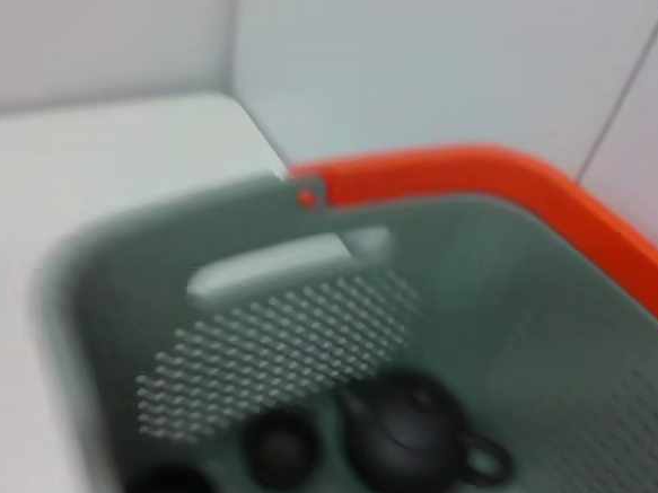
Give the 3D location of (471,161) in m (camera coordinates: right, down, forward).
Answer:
(0.075, -0.045, 0.361)

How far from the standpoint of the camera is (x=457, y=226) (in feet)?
1.25

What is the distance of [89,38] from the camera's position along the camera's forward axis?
61.8cm

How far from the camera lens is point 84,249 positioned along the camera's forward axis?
0.27 m

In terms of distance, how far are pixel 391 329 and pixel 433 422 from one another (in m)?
0.07

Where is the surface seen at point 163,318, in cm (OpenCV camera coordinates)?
(-7.8, 3.4, 32.5)

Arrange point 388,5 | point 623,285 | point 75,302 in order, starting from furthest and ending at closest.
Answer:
point 388,5, point 623,285, point 75,302

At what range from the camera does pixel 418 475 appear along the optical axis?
38.5 centimetres

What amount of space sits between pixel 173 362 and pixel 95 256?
9.1cm

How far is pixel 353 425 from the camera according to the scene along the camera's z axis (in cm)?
39.0

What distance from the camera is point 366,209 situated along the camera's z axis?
0.35 m

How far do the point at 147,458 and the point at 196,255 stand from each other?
0.14m

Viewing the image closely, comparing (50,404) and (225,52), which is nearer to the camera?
(50,404)

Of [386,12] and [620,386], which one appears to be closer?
[620,386]

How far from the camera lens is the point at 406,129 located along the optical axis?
0.48m

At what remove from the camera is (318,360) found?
413mm

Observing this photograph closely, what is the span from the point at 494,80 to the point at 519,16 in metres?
0.04

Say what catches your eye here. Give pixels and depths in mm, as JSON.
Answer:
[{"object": "dark teapot", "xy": [417, 434], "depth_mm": 384}]
